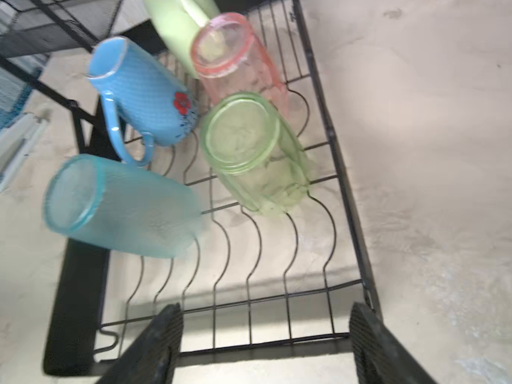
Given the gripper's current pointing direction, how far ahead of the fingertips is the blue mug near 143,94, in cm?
Around 21.4 centimetres
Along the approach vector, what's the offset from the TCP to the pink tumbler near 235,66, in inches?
Around 7.1 inches
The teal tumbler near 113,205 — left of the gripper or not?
Yes
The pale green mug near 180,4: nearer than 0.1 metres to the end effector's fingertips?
No
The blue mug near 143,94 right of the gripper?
No
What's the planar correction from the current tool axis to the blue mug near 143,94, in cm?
13.2 centimetres to the left, then 4.3 centimetres up
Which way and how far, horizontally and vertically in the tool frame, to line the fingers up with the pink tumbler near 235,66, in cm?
2.8 centimetres to the left, then 7.1 centimetres up
